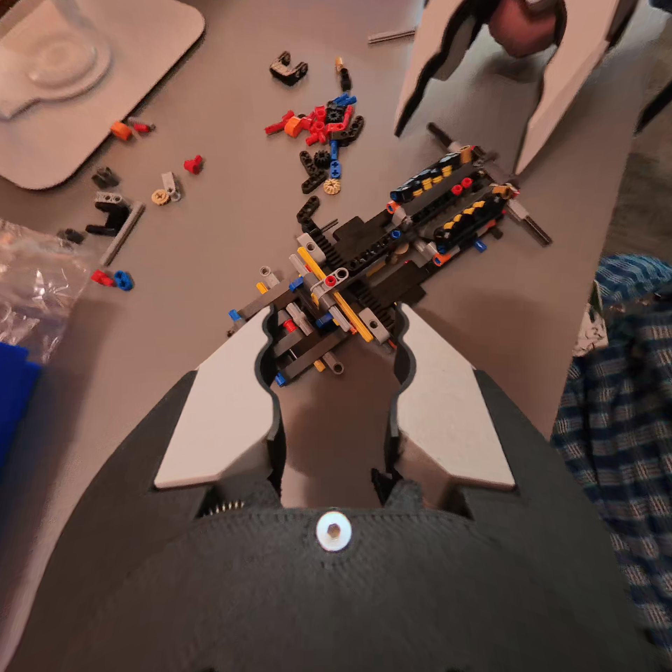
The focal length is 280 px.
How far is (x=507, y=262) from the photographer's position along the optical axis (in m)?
0.19

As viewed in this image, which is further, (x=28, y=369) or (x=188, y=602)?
(x=28, y=369)

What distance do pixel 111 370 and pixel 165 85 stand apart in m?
0.25

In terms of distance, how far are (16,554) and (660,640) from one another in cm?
38.9

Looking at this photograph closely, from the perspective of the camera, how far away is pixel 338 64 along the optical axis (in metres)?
0.24

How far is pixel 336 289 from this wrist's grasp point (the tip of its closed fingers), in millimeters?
21

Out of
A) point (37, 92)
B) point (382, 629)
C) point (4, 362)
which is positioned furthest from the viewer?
point (37, 92)

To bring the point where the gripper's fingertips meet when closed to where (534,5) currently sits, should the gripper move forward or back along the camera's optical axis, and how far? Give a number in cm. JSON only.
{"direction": "forward", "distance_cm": 2.8}

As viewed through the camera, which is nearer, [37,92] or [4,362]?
[4,362]

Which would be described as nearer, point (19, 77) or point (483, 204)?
point (483, 204)

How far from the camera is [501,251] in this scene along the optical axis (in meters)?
0.20

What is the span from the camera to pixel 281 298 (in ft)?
0.59

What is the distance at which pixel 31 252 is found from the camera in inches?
7.91

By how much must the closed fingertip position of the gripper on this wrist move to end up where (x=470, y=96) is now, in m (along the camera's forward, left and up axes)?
(0.080, -0.111, 0.181)

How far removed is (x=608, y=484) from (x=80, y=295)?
39.7 cm

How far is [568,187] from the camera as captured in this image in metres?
0.21

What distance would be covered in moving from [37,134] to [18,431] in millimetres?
242

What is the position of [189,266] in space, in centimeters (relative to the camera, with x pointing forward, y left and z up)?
(20.4, 10.6, 5.0)

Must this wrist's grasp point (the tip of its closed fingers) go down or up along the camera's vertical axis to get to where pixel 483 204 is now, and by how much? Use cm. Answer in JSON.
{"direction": "up", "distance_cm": 6.5}

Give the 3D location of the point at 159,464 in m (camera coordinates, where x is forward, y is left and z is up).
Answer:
(0.064, 0.040, -0.029)

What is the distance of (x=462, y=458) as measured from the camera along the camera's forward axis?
0.07m

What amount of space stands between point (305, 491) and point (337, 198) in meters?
0.20

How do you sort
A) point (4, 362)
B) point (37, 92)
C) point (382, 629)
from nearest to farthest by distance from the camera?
point (382, 629) → point (4, 362) → point (37, 92)

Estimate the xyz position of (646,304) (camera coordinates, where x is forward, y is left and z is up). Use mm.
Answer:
(220, -243, 24)

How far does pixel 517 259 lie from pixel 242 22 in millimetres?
330

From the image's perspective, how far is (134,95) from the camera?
0.796ft

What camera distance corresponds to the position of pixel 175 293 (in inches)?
7.85
